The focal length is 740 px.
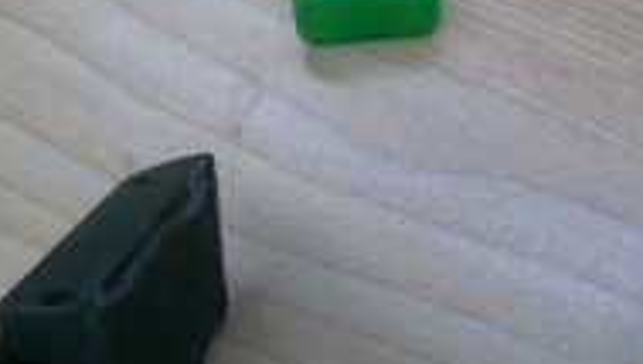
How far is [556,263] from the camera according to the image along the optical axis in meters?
0.108

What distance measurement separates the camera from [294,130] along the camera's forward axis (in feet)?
0.404

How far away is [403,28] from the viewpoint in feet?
0.408

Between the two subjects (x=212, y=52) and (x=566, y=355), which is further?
(x=212, y=52)

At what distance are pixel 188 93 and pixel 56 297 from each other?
0.068 meters

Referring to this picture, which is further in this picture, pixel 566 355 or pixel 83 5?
pixel 83 5

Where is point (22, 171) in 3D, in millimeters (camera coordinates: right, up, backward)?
(-47, 2, -125)

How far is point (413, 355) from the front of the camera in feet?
0.346

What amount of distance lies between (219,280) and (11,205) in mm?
46

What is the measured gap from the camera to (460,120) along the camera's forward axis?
12.1 centimetres

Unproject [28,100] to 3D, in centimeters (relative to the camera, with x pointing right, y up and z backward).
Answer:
(-4.9, 1.4, -13.1)

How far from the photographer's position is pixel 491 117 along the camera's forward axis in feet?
0.394

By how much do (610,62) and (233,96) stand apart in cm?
6.5

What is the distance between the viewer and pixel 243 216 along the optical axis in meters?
0.118

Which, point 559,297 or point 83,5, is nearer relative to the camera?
point 559,297

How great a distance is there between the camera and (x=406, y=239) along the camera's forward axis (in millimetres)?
113

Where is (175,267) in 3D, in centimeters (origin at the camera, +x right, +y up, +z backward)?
(-1.4, -0.8, -7.8)

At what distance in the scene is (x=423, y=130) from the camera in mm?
120

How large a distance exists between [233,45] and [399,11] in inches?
1.20

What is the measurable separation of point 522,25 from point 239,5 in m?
0.051
